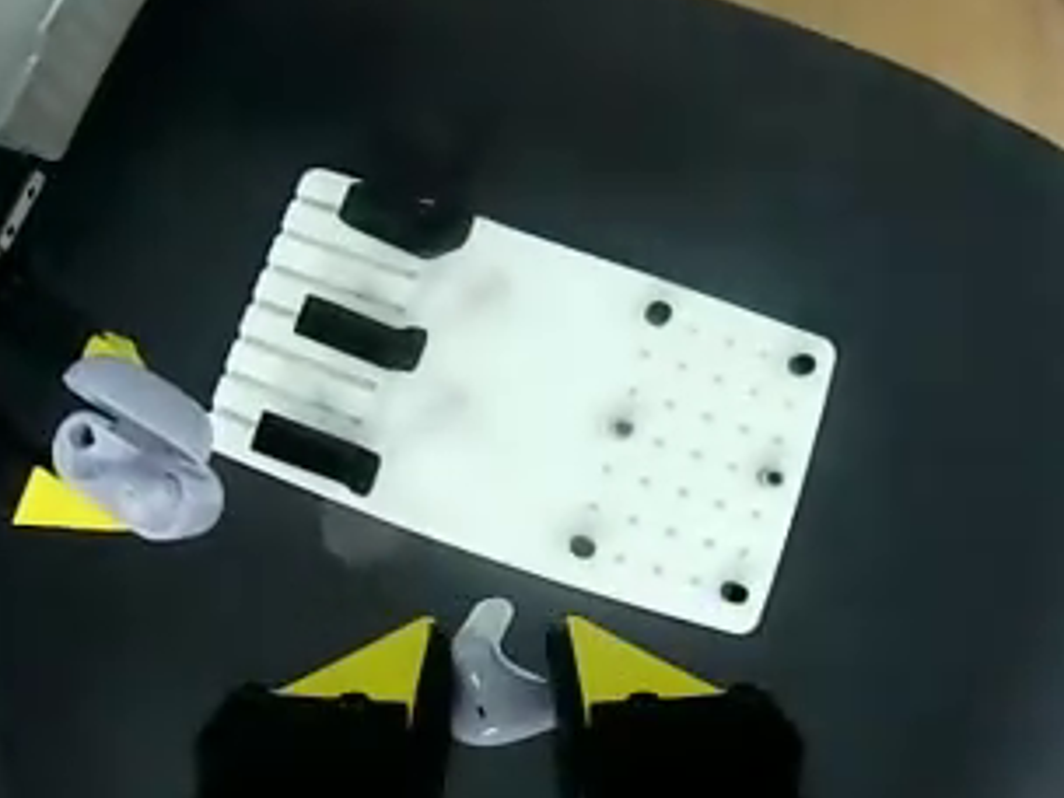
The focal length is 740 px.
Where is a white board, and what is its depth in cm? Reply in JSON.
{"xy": [600, 428], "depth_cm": 35.8}
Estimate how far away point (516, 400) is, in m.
0.359
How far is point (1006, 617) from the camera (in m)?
0.351
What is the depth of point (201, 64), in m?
0.391
